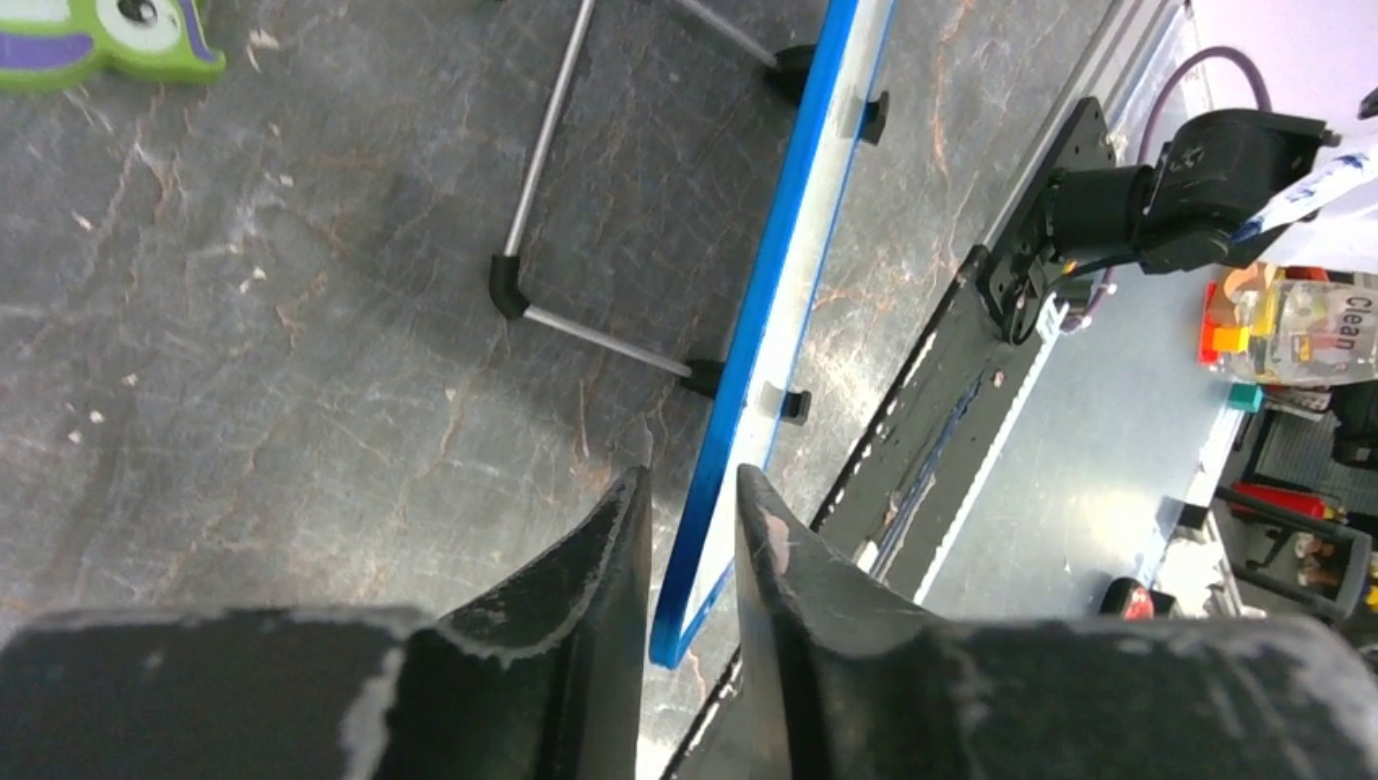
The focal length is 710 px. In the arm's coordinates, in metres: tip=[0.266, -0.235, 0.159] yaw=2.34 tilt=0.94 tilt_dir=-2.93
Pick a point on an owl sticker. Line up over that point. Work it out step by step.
Owl sticker: pixel (69, 39)
Where the gripper would land: (690, 480)
Error right in the image ≈ -0.103 m
Error up in the image ≈ 0.105 m
Image right, in the arm's axes = (cos(yaw), sin(yaw)) = (cos(2.34), sin(2.34)) = (-0.696, 0.718)
Image up, in the arm's axes = (-sin(yaw), cos(yaw)) = (-0.718, -0.696)
Move = error right × image right + error up × image up = -0.103 × (-0.696, 0.718) + 0.105 × (-0.718, -0.696) = (-0.004, -0.147) m
Target = tip + move = (0.266, -0.235) + (-0.004, -0.147) = (0.262, -0.382) m
Length of the move = √((-0.004)² + (-0.147)²) = 0.147 m
Lined up before moving (within 0.02 m)? 0.147 ≥ 0.02, so no
